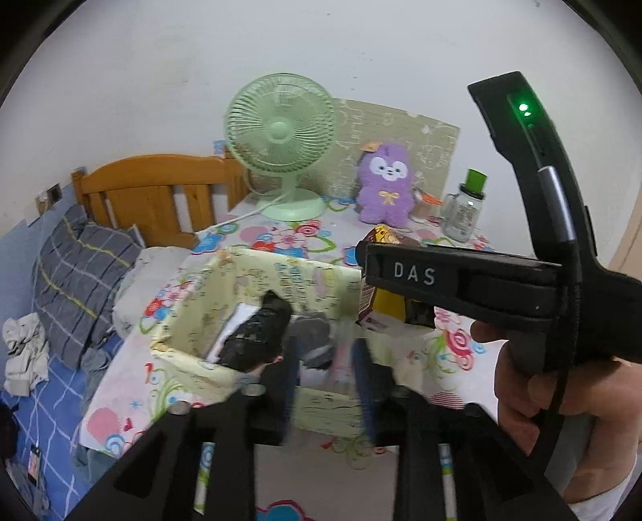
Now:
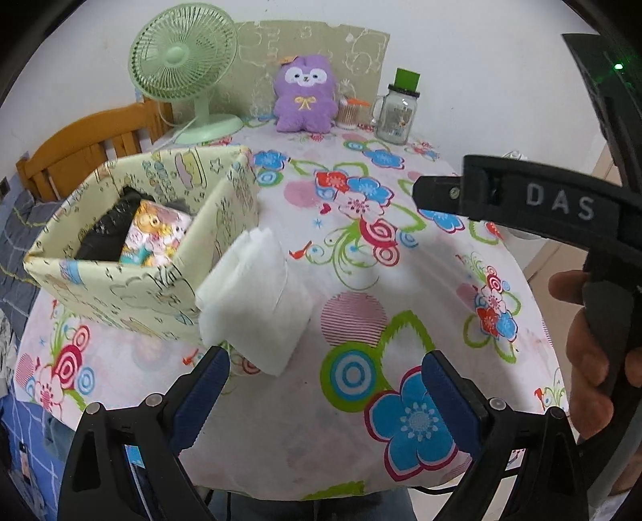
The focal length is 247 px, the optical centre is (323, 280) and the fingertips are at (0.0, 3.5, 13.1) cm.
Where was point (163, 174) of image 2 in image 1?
[297, 279]
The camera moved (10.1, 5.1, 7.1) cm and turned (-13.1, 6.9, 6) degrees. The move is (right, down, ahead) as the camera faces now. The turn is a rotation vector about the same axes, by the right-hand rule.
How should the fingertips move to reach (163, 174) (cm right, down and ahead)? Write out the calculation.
Same point in image 1: (297, 279)
Lens distortion: too large to triangulate
Depth ≈ 20.1 cm
Right of the camera ≈ -16.7 cm
Down from the camera ≈ -11.1 cm
Offset = (right, down, depth) − fingertips = (-16.7, -11.1, 20.1) − (0.0, 3.5, 13.1) = (-16.7, -14.6, 7.0) cm
Between the fingers? no
